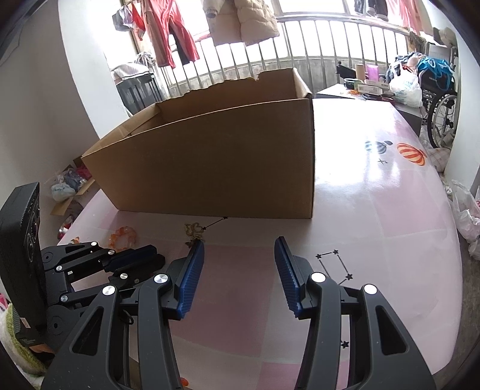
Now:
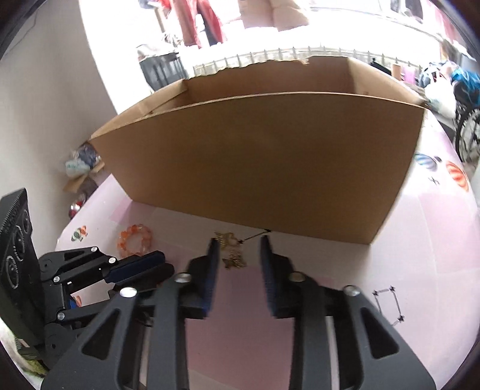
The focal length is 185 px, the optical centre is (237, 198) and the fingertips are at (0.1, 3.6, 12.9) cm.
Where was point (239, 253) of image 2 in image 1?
[202, 237]
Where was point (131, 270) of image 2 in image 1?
[128, 260]
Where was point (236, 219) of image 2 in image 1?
[202, 212]
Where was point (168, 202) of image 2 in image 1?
[148, 207]
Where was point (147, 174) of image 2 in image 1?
[129, 182]
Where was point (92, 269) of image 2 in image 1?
[92, 260]
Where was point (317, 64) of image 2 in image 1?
[266, 78]
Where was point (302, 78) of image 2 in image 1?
[254, 92]
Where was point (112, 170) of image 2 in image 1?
[100, 185]
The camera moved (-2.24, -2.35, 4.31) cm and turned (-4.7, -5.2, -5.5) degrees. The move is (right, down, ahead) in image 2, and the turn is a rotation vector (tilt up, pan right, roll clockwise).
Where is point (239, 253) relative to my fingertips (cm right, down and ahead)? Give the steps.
In image 1: (202, 237)
Lens distortion: small
Without the rotation = (202, 237) rotated by (4.7, 5.2, 5.5) degrees = (217, 218)
Shift in y = 218 - 253 = -35 px
Pixels from centre = 218 - 198 = 20 px
Depth = (focal length * move down - pixels from centre * move ahead) / shift = (185 * (-2.35) - 20 * 4.31) / (-35) = (-434.75 - 86.2) / (-35) = -520.95 / (-35) = 14.9 cm
Right of the camera = (x - centre x) * depth / focal length = (239 - 237) * 14.9 / 185 = 0.2 cm
Down from the camera = (y - centre y) * depth / focal length = (253 - 198) * 14.9 / 185 = 4.4 cm
From the fingertips = (right, down, depth) - fingertips = (0.2, 4.4, 14.9) - (0.1, 3.6, 12.9) = (0.1, 0.8, 2.0) cm
Between the fingers? no
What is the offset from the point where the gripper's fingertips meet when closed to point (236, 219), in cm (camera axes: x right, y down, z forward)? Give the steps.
In image 1: (202, 212)
Lens distortion: small
Without the rotation = (202, 212) rotated by (4.7, 5.2, 5.5) degrees = (219, 194)
Shift in y = 194 - 219 = -25 px
Pixels from centre = 194 - 198 = -4 px
Depth = (focal length * move down - pixels from centre * move ahead) / shift = (185 * (-2.35) - (-4) * 4.31) / (-25) = (-434.75 - (-17.24)) / (-25) = -417.51 / (-25) = 16.7 cm
Right of the camera = (x - centre x) * depth / focal length = (236 - 237) * 16.7 / 185 = -0.1 cm
Down from the camera = (y - centre y) * depth / focal length = (219 - 198) * 16.7 / 185 = 1.9 cm
From the fingertips = (right, down, depth) - fingertips = (-0.1, 1.9, 16.7) - (0.1, 3.6, 12.9) = (-0.2, -1.7, 3.8) cm
Between the fingers? no
